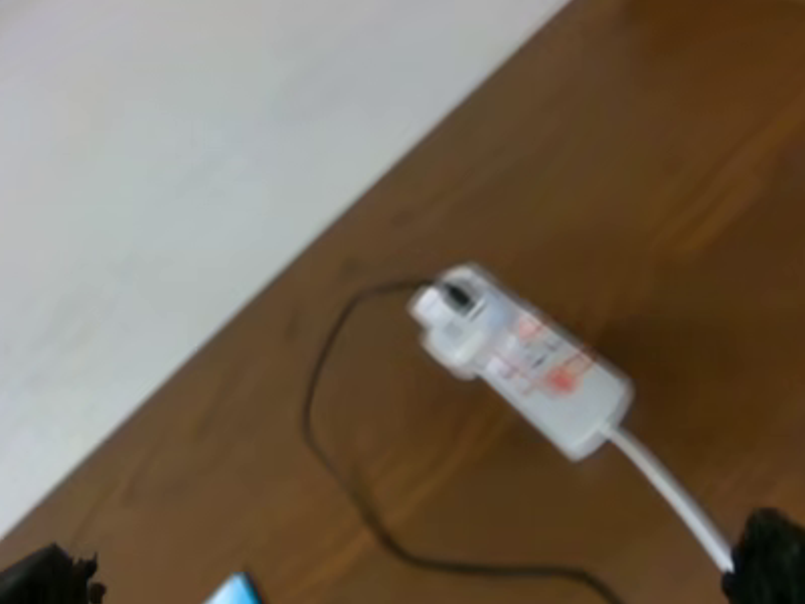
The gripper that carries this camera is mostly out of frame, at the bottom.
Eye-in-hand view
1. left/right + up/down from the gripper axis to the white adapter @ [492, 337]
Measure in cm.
8.2 cm to the right; 13.2 cm down
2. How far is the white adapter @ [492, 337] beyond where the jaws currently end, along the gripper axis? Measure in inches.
around 15.8 in
